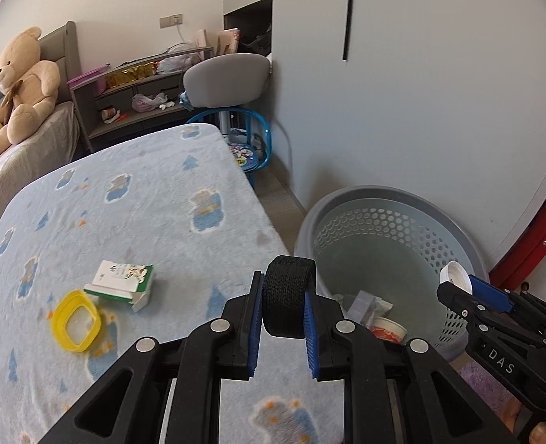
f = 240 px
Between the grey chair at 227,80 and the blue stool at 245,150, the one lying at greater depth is the blue stool.
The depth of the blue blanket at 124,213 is 330 mm.
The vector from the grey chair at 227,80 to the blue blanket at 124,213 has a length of 715 mm.
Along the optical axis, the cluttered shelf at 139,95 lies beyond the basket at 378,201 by 749 mm.
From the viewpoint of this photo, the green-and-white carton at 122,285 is 212 mm away.
